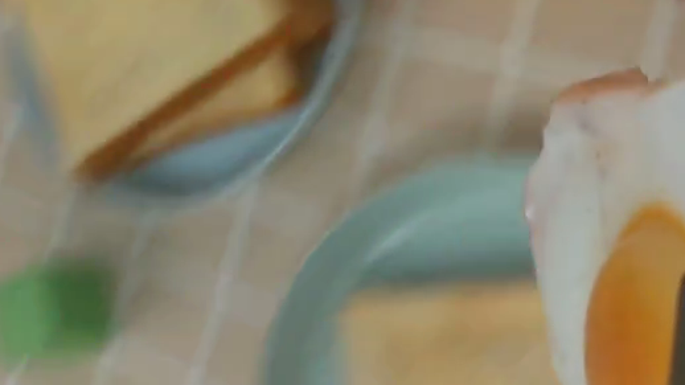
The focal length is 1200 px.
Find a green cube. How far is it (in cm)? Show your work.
Location: (46, 302)
Edges: (44, 265), (59, 355)
Size in pixels = √((59 − 44)² + (355 − 265)²) = 91 px
True size ≈ 3.7 cm
Distance from the camera = focal length × true size / size in pixels = 1200 × 3.7 / 91 = 48.8 cm
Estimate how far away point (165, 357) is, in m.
0.479
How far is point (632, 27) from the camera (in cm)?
39.3
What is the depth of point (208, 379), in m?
0.465
